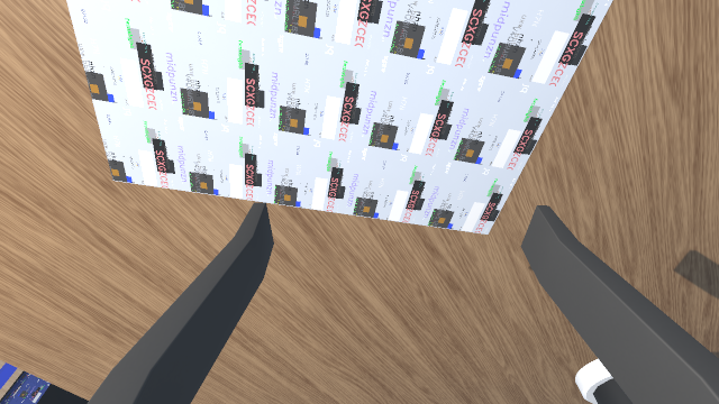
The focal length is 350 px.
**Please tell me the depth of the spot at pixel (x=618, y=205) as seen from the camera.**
Approx. 28.0 centimetres.

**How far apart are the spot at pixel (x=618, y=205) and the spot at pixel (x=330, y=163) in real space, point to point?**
Approx. 23.1 centimetres.

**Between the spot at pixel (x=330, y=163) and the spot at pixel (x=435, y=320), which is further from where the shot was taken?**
The spot at pixel (x=435, y=320).

